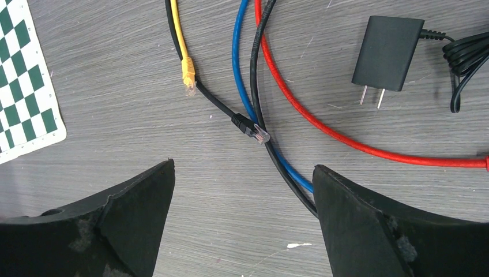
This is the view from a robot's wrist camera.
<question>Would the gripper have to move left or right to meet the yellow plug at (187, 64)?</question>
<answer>left</answer>
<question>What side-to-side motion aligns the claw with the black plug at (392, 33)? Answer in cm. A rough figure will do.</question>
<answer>right 11</answer>
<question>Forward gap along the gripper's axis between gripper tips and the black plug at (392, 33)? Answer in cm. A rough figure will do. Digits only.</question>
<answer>8</answer>
